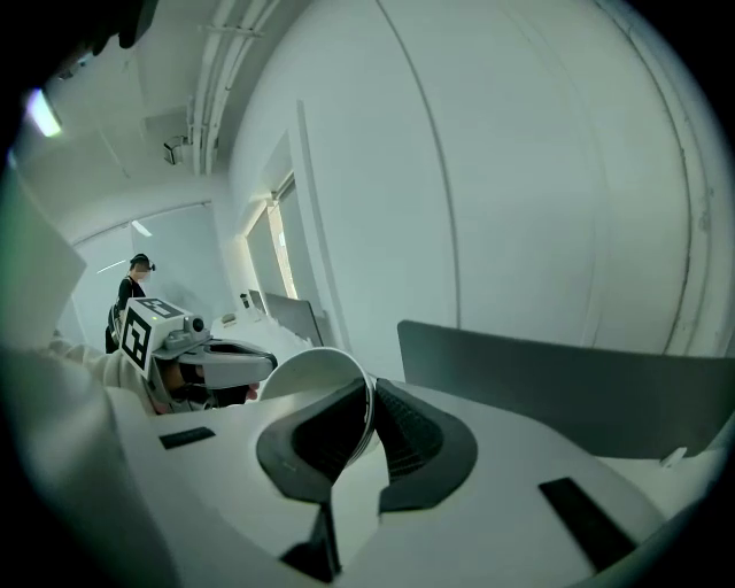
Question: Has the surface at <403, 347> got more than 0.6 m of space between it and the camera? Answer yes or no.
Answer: No.

